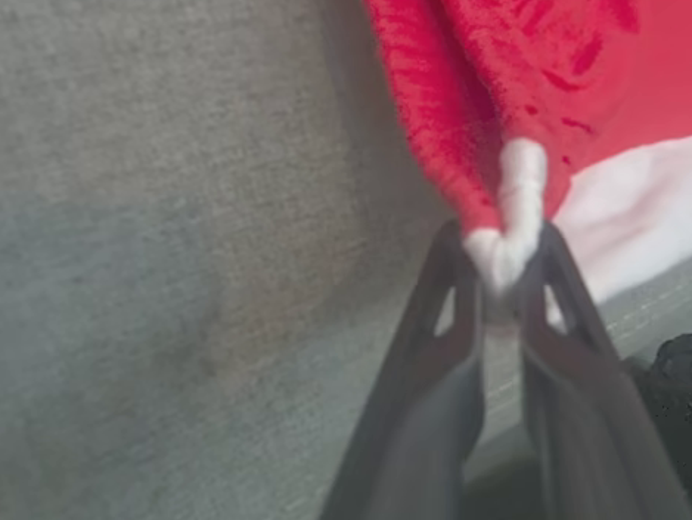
- Find the real distance, not the image one, between point column 158, row 262 and point column 326, row 412. In cm, please. Round it.
- 4 centimeters
- Find the real distance, not the image one, between point column 142, row 316 and point column 587, row 192. In cm, please. Round it.
- 9 centimeters
- Find the real distance, not the image one, between point column 297, row 186 and point column 325, row 315. In cm, please. Round it.
- 2 centimeters
